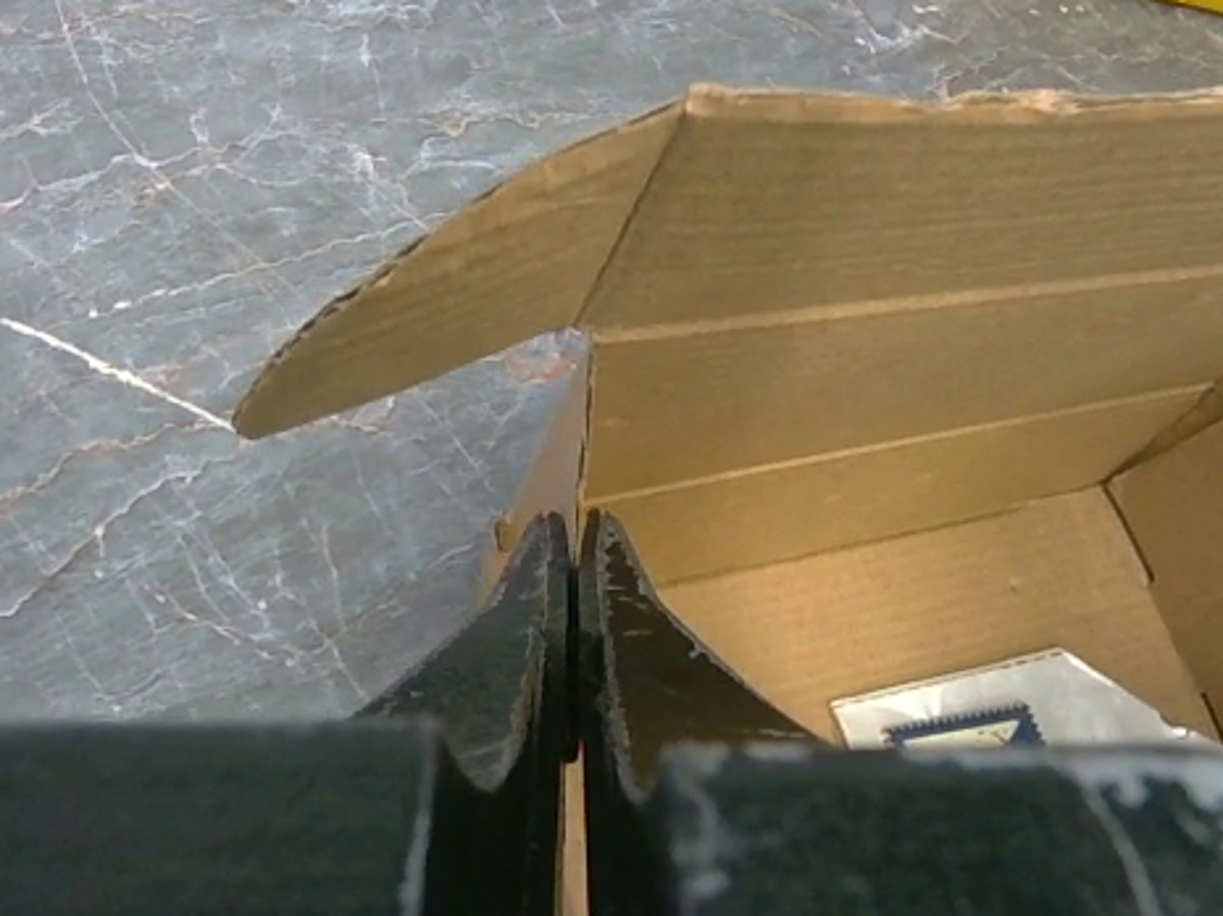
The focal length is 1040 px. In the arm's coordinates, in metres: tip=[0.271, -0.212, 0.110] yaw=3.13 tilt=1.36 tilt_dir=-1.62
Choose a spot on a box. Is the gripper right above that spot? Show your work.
Box: at (982, 380)
Going straight down, the gripper lands at: (503, 703)
Gap right in the image ≈ 0.077 m
Gap up in the image ≈ 0.041 m
Image right, in the arm's axes = (cos(yaw), sin(yaw)) = (cos(3.13), sin(3.13)) = (-1.000, 0.012)
Image up, in the arm's axes = (-sin(yaw), cos(yaw)) = (-0.012, -1.000)
Move = gap right * image right + gap up * image up = 0.077 * (-1.000, 0.012) + 0.041 * (-0.012, -1.000) = (-0.077, -0.040) m
Target = tip + move = (0.271, -0.212) + (-0.077, -0.040) = (0.194, -0.252) m
Length of the move = sqrt((-0.077)^2 + (-0.040)^2) = 0.087 m
Lined up (within 0.02 m)? 0.087 >= 0.02, so no
